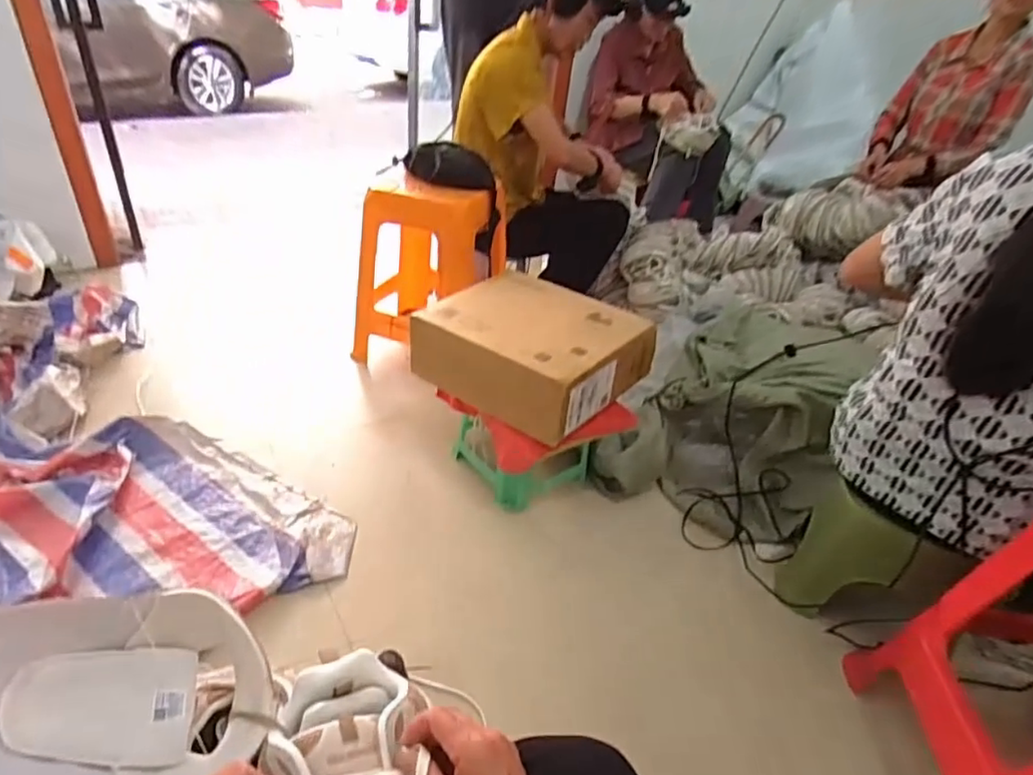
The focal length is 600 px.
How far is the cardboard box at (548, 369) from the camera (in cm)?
123.8
